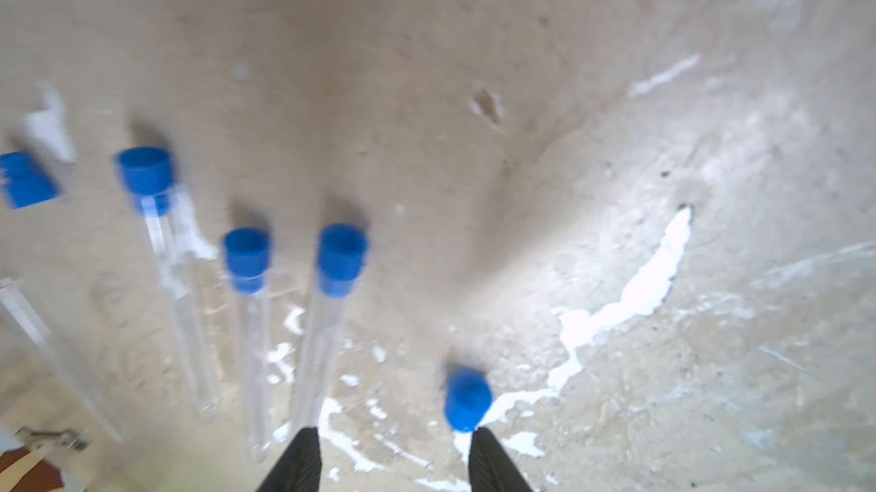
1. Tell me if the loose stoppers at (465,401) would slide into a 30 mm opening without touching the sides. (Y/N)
Y
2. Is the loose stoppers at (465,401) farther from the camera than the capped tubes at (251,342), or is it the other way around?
capped tubes
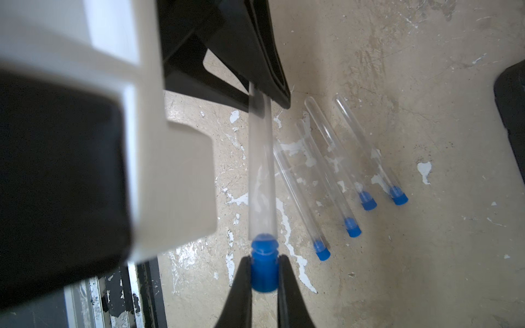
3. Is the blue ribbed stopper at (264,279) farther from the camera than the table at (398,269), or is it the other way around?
table
